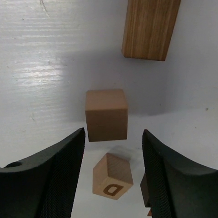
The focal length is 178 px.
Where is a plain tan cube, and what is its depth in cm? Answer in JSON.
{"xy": [106, 114], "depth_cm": 12.4}
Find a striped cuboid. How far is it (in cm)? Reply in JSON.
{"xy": [150, 28], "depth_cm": 11.1}
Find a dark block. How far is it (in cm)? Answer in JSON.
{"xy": [144, 191], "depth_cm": 21.1}
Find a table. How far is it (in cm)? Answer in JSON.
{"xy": [152, 122], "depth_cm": 17.1}
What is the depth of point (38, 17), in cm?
11.3
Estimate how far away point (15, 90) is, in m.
0.14
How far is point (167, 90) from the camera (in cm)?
15.3
